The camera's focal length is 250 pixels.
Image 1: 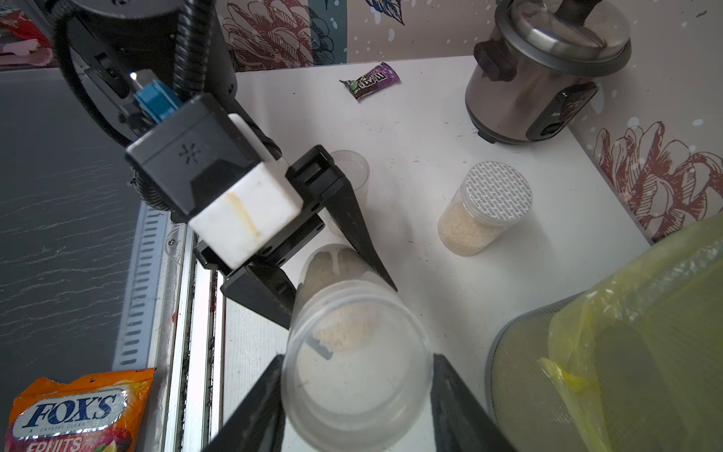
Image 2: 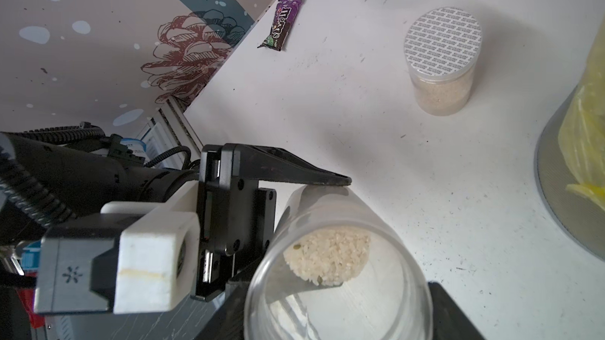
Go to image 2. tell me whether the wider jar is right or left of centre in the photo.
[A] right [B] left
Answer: [A]
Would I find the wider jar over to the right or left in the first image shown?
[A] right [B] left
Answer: [A]
